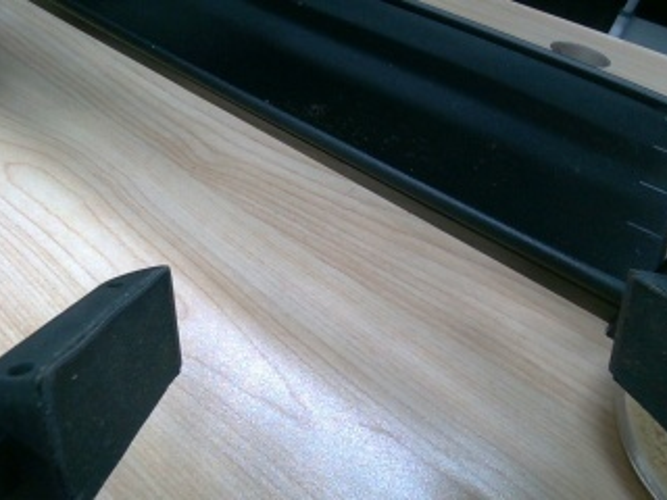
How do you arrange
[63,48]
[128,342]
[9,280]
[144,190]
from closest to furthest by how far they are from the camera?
[128,342] < [9,280] < [144,190] < [63,48]

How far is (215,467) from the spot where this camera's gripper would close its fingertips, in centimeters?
8.8

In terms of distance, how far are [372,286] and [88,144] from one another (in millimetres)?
174

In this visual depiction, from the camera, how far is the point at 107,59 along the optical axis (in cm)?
31.9

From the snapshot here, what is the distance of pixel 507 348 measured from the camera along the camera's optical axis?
18.9 centimetres

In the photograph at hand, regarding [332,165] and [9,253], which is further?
[332,165]

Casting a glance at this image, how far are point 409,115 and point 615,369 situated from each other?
224mm

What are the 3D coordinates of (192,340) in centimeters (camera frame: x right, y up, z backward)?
(-5.4, -3.5, -17.6)

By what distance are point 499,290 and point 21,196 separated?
0.229m

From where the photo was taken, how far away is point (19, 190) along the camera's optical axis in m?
0.221

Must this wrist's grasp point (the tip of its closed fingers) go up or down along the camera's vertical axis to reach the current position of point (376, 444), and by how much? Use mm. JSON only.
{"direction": "down", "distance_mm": 61}

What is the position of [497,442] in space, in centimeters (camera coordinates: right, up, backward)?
(5.9, -7.0, -16.0)

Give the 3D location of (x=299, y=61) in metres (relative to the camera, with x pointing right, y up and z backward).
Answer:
(-0.024, 0.134, -0.322)

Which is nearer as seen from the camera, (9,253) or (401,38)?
(9,253)

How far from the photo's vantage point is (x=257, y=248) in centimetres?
21.3

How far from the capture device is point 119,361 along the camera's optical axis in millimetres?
72

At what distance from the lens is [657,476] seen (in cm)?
14.1

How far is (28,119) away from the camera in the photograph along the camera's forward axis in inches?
10.25

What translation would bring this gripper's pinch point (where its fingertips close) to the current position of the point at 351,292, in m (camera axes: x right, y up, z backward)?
(-0.006, -0.012, -0.089)

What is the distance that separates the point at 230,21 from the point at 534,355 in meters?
0.325

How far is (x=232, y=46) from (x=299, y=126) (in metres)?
0.107

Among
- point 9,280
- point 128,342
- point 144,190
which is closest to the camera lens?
point 128,342

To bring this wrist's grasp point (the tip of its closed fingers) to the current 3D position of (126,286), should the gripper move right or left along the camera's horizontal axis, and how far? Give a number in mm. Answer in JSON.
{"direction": "left", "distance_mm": 50}

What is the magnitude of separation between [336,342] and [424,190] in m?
0.098

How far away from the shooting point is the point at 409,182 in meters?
0.240

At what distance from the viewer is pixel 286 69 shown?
310 mm
